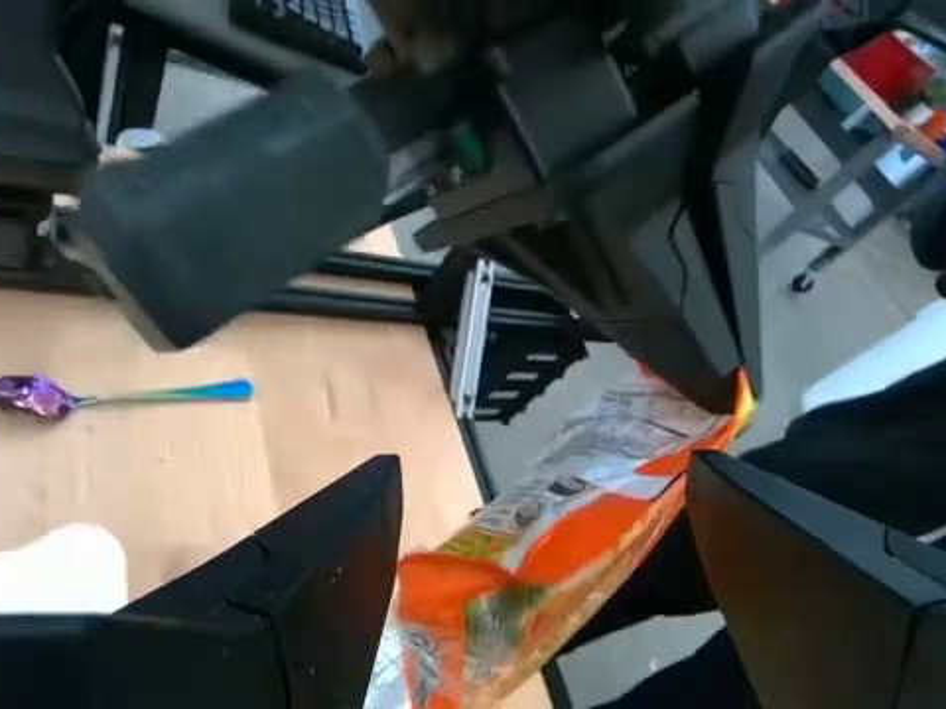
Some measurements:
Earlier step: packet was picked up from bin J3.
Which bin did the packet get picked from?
Bin J3
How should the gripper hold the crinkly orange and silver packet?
Gently by the edge, without crushing it.
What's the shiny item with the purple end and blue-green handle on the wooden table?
It looks like a spoon with an iridescent metallic finish.
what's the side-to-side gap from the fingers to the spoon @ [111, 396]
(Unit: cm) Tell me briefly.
Roughly 27.2 centimeters left for the spoon @ [111, 396].
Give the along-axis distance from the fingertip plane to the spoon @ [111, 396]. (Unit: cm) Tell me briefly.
31.6 centimeters more.
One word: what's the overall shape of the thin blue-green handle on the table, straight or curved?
Straight
